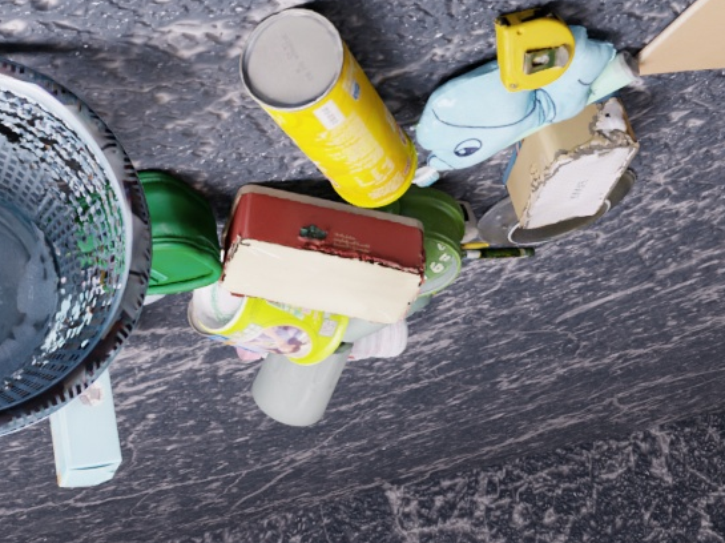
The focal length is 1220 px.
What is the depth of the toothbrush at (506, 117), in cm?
102.5
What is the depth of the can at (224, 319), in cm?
128.3
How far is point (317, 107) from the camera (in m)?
0.825
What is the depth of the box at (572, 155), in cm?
111.1
